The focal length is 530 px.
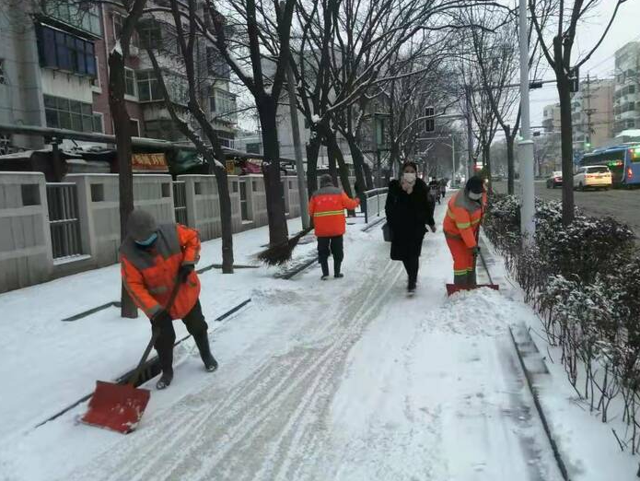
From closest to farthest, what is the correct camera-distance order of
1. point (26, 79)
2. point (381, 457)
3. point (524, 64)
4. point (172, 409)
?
point (381, 457) → point (172, 409) → point (524, 64) → point (26, 79)

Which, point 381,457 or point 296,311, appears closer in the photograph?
point 381,457

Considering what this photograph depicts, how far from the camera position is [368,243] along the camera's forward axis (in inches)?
494

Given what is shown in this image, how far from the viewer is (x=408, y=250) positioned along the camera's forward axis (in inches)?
276

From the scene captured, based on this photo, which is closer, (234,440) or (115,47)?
(234,440)

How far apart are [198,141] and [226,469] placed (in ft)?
22.9

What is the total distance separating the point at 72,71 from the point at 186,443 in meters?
21.9

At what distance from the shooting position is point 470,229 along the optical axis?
19.9ft

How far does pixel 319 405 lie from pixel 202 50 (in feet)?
53.4

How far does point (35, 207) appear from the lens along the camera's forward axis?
26.3 ft

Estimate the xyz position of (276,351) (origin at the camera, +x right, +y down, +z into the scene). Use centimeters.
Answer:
(-41, 105, 499)

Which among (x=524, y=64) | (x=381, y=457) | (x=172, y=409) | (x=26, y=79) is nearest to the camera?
(x=381, y=457)

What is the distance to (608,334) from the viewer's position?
3739 millimetres

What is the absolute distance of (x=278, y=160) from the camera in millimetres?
9835

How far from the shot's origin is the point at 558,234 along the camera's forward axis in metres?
6.08

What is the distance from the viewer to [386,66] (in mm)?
24464

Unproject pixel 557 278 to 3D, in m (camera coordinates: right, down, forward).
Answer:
(2.04, 0.33, 4.52)

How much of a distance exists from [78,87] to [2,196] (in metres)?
16.9

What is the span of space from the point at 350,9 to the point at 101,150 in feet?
27.5

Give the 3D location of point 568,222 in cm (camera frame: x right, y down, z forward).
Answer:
(370, -27, 784)

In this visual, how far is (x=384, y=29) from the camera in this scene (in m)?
17.0

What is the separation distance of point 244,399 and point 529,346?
7.85 ft

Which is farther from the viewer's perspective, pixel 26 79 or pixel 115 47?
pixel 26 79
